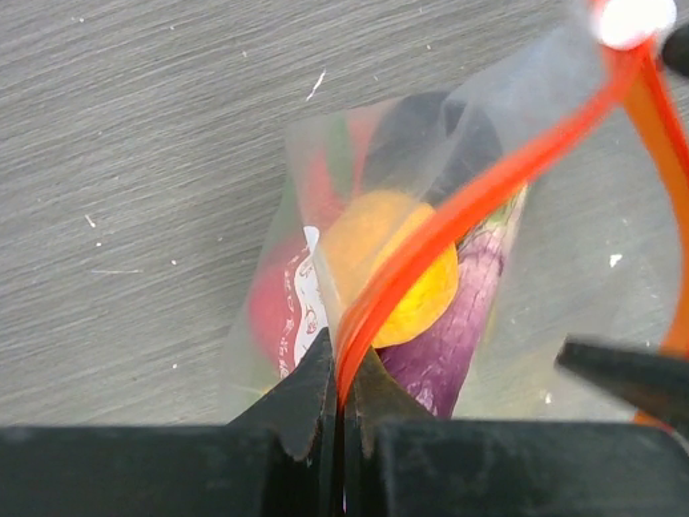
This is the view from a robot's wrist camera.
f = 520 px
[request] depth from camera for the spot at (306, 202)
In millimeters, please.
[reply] 365 mm.
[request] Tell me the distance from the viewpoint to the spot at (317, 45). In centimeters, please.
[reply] 37.1 cm.
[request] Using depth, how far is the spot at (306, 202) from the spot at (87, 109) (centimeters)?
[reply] 17.1 cm.
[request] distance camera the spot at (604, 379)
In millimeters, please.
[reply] 104 mm.
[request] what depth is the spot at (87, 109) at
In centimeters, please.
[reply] 37.3 cm.
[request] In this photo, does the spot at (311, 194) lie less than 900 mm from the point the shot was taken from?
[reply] Yes.
